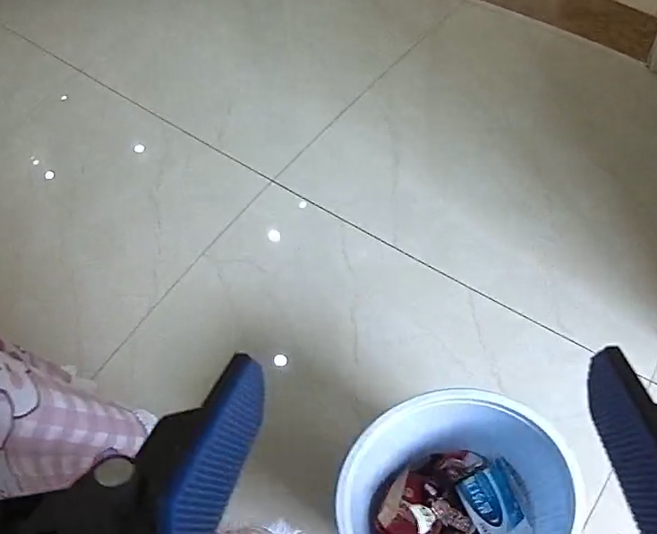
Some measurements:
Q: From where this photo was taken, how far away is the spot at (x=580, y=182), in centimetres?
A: 97.8
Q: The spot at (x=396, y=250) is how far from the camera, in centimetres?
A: 95.2
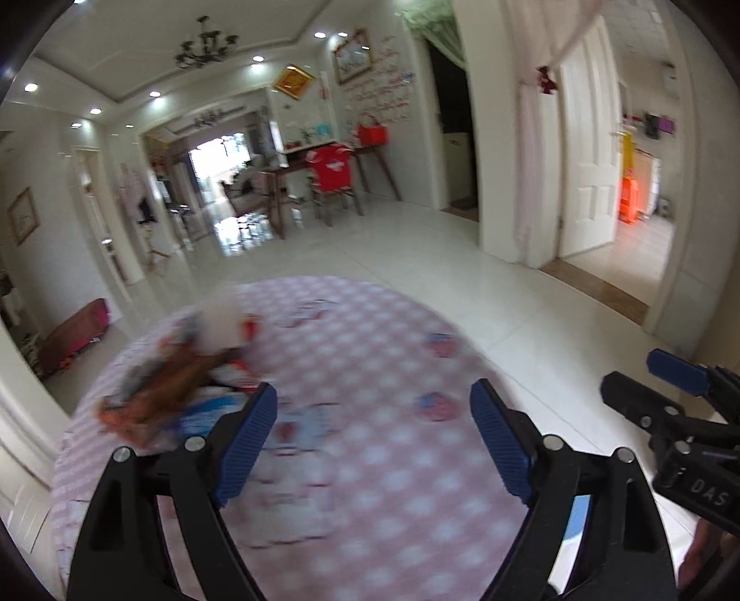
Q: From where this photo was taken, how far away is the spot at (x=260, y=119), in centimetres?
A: 394.6
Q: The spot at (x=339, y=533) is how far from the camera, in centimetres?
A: 13.3
